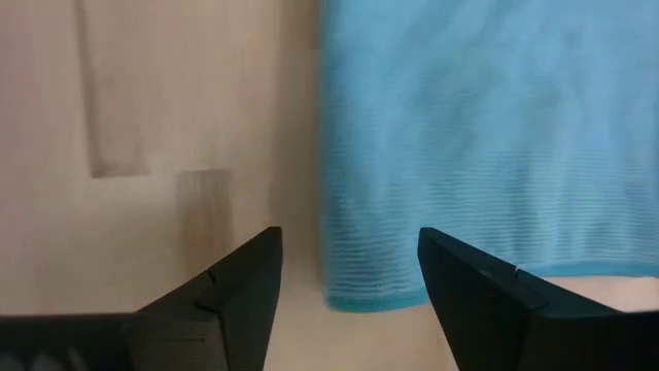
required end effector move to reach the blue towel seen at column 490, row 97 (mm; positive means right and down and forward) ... [59, -40, 51]
